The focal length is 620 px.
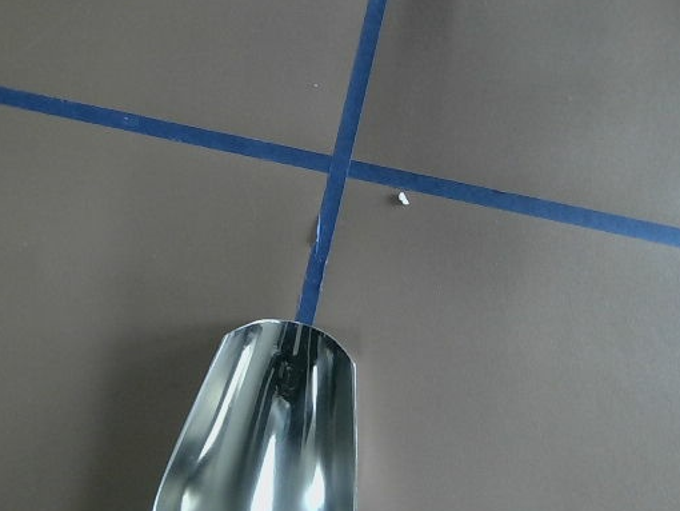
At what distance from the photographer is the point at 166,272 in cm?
34.0

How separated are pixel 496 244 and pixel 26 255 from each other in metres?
0.26

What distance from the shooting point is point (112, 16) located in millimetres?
349

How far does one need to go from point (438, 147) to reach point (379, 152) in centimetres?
3.2

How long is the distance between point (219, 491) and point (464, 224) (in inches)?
7.48

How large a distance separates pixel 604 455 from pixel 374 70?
24.4 centimetres

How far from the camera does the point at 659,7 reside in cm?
34.9

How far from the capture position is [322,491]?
1.015 ft

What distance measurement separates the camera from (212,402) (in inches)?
12.19

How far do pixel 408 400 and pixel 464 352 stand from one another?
4.0 cm

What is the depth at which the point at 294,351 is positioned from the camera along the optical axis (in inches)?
12.86

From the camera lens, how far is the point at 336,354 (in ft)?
1.08

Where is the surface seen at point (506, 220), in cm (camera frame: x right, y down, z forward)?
(9.1, -1.9, 34.1)

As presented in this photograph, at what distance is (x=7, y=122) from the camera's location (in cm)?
34.5

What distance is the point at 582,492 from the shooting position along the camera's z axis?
33.2 centimetres

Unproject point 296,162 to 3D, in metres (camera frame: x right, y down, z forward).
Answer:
(-0.024, -0.052, 0.343)

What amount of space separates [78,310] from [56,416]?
6.0cm

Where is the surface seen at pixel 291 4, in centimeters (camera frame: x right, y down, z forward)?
(-2.7, -14.1, 34.9)
